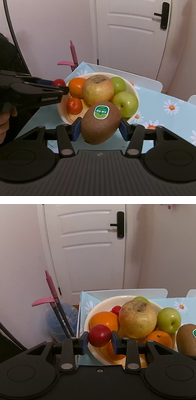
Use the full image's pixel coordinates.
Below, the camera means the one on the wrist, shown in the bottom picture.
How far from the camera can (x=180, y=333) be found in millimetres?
113

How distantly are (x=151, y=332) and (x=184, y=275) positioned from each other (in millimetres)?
552

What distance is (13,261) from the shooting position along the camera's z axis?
0.525 metres

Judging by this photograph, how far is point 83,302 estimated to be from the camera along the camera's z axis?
259 mm

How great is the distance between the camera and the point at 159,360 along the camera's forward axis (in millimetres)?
59

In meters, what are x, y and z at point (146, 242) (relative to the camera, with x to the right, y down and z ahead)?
(0.464, -0.585, 0.901)

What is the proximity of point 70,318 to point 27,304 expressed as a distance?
1.120ft

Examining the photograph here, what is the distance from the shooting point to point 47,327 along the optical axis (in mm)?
1005

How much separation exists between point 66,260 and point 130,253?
2.180 ft

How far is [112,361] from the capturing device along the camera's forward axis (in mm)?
182

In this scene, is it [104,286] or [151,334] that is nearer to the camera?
[151,334]

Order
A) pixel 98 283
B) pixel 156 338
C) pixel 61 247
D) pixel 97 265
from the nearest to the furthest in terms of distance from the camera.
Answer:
pixel 156 338 → pixel 61 247 → pixel 97 265 → pixel 98 283

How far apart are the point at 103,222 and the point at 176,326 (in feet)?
3.416

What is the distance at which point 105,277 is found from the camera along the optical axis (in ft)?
4.036

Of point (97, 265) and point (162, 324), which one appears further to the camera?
point (97, 265)

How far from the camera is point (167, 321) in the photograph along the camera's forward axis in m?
0.174

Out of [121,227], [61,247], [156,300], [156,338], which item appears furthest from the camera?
[61,247]

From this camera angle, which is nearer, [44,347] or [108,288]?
[44,347]

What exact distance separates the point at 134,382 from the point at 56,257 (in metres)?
1.201

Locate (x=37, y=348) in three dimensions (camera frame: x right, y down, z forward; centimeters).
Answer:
(-5.2, 3.8, 8.0)

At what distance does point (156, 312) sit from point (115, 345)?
0.197m

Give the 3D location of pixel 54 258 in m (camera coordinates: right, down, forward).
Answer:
(-0.451, -0.454, 1.047)

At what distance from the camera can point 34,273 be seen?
0.823m
